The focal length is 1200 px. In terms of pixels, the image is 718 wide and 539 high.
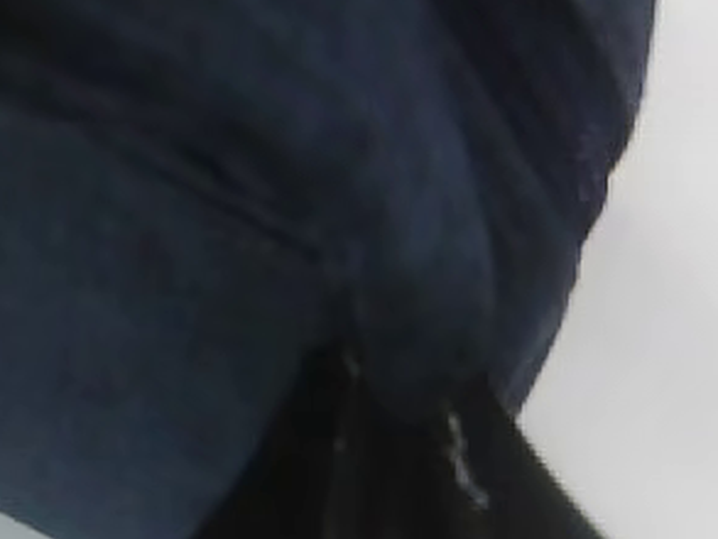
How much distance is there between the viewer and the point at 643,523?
0.752 ft

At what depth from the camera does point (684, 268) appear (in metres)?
0.24

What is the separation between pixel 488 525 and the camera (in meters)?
0.09

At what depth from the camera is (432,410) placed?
10.4 centimetres

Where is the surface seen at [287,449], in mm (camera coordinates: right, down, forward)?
(-6, 14, 97)

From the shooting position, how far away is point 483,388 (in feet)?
0.36

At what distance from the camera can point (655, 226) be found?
0.24 metres

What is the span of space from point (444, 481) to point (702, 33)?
7.11 inches

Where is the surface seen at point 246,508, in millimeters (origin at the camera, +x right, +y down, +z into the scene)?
(-8, 17, 89)

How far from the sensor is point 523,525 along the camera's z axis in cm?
8.7

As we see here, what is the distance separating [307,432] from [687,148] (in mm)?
165

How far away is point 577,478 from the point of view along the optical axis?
23.0 cm

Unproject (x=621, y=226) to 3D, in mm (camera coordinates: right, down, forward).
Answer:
(52, -9, 240)

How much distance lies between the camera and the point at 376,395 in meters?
0.11
